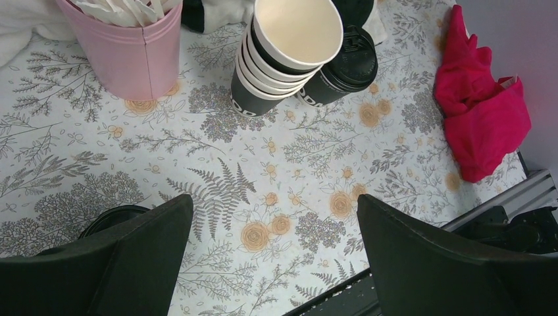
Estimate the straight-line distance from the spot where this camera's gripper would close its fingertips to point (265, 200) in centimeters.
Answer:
26.1

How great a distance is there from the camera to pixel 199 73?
0.406 metres

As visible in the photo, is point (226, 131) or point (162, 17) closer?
point (162, 17)

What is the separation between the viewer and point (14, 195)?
306mm

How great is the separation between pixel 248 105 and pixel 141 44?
14.2 cm

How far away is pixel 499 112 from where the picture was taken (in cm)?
57.8

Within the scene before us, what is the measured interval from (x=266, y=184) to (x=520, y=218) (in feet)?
1.327

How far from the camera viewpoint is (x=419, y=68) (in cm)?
57.5

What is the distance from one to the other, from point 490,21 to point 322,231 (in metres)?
0.665

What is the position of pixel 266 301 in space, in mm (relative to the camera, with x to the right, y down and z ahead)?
(-19, 190, 380)

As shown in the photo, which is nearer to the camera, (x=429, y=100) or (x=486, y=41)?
(x=429, y=100)

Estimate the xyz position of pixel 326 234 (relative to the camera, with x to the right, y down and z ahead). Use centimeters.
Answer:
(7.0, 11.1, 43.1)

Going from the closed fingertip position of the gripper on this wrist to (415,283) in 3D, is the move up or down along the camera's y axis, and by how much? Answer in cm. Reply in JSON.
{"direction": "down", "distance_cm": 2.0}

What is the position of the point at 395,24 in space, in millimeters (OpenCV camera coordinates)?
(236, -279, 575)

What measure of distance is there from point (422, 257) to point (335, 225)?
14.41 inches

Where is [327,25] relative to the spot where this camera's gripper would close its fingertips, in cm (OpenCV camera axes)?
(4.7, -14.8, 12.0)

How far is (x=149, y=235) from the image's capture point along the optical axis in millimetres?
98

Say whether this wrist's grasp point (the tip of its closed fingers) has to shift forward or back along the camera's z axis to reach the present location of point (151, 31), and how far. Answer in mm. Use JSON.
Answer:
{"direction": "forward", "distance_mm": 94}

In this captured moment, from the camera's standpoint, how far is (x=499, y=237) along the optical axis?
1.533 ft

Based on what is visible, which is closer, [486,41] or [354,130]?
[354,130]

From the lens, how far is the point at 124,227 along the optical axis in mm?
96

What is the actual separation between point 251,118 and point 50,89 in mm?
248

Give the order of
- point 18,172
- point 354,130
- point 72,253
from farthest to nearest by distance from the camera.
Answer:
point 354,130 > point 18,172 > point 72,253

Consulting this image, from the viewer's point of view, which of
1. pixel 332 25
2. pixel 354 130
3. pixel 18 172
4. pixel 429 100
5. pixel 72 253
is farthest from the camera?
pixel 429 100

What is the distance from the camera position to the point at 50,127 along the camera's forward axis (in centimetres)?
32.9

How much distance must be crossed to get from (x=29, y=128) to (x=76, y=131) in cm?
4.5

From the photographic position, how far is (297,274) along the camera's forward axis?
15.86 inches
